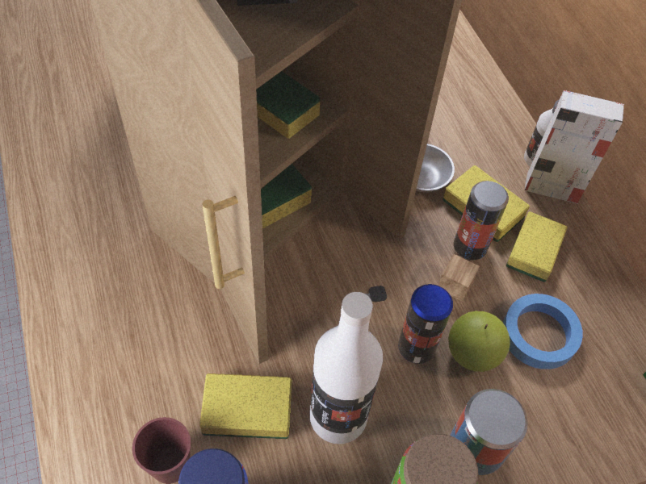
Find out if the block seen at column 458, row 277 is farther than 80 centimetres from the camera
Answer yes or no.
Yes

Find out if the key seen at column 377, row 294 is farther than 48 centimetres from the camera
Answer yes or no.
Yes

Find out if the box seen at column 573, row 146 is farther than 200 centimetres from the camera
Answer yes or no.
No

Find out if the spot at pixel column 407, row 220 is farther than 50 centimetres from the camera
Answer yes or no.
Yes

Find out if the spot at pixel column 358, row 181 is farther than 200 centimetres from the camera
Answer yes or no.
No

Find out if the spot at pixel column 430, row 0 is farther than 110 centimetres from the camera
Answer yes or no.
No

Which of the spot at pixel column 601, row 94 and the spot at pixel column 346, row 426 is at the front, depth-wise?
The spot at pixel column 346, row 426

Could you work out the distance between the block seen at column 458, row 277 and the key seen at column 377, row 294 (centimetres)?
11.9 centimetres

